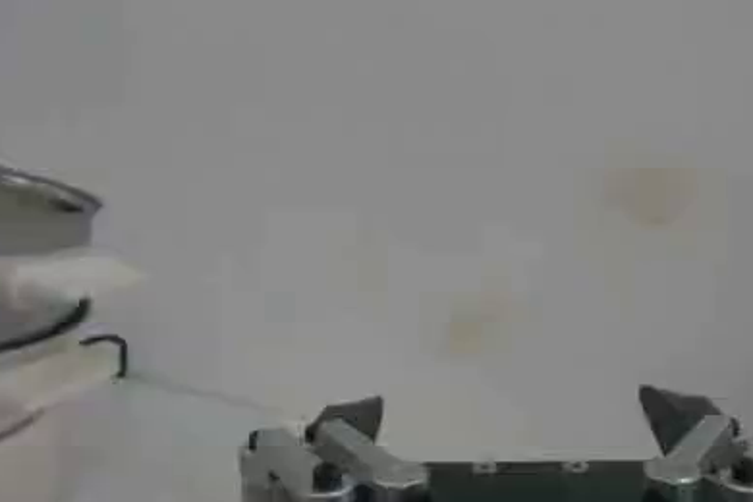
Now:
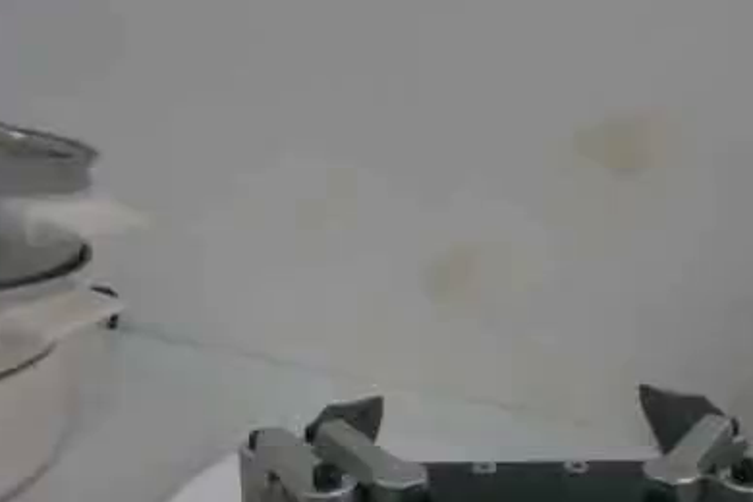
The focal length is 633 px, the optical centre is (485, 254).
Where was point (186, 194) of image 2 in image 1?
[202, 242]
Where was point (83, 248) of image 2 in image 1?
[82, 302]
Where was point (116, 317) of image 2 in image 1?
[121, 369]
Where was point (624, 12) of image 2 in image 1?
[654, 61]
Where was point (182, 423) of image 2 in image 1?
[183, 486]
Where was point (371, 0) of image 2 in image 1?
[394, 49]
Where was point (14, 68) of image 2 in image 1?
[39, 115]
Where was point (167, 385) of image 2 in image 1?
[172, 442]
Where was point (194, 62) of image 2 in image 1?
[215, 110]
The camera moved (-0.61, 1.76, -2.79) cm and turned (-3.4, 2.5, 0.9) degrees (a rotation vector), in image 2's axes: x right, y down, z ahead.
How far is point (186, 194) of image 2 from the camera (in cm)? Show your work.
In image 1: (202, 242)
Lens distortion: small
Without the rotation = (202, 242) rotated by (3.4, -2.5, -0.9) degrees = (167, 208)
Disparity in x = 167 - 186 = -19 px
Pixels from centre = 167 - 485 = -318 px
Depth = (focal length * move right - pixels from centre * move ahead) / disparity = (633 * (-0.61) - (-318) * (-2.79)) / (-19) = (-386.13 - 887.22) / (-19) = -1273.35 / (-19) = 67.0 cm
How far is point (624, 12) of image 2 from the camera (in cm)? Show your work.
In image 1: (654, 61)
Lens distortion: small
Without the rotation = (654, 61) rotated by (3.4, -2.5, -0.9) degrees = (624, 19)
Disparity in y = 19 - 12 = 7 px, too small to triangulate
Estimated depth: about 65.9 cm
